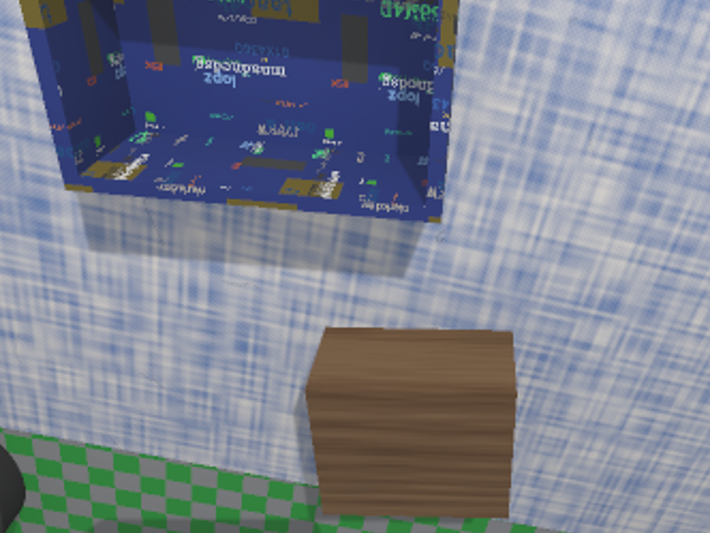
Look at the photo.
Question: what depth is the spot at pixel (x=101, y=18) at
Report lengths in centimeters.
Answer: Roughly 22.9 centimeters from the viewpoint.

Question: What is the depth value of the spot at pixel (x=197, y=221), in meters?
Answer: The spot at pixel (x=197, y=221) sits about 0.270 meters away.

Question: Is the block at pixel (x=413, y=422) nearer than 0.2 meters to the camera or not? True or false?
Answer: false

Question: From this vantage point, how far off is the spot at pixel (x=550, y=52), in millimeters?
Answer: Looks like 223 millimeters.

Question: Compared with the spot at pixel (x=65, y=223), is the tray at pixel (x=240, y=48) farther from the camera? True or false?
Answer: false

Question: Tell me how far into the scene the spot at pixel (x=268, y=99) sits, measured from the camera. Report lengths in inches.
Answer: Estimated at 9.5 inches.

